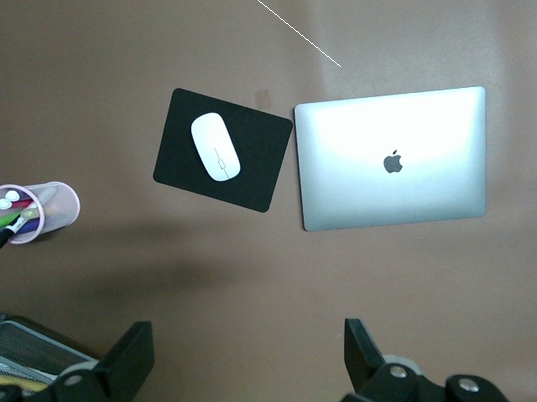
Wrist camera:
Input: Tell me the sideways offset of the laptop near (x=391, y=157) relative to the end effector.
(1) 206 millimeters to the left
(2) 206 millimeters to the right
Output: 2
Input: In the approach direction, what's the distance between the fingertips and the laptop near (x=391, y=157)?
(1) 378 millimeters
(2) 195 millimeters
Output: 1
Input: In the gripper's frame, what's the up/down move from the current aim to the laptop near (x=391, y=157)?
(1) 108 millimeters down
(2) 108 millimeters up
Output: 2
